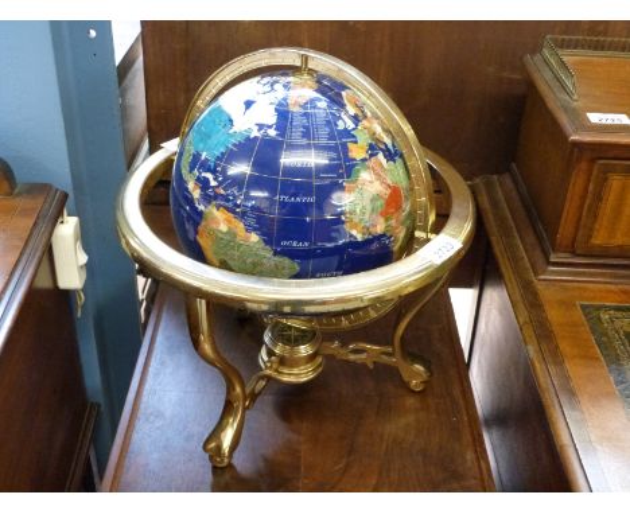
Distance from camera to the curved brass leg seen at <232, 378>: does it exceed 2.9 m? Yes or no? No
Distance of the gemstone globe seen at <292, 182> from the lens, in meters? 1.46 m
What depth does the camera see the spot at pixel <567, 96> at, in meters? 1.73 m
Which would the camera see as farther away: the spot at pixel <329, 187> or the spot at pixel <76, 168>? The spot at pixel <76, 168>
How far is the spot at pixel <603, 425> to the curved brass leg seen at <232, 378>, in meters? 0.51 m
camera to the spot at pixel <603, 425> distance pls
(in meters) 1.49 m
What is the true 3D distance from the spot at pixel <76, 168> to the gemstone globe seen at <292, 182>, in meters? 0.56 m
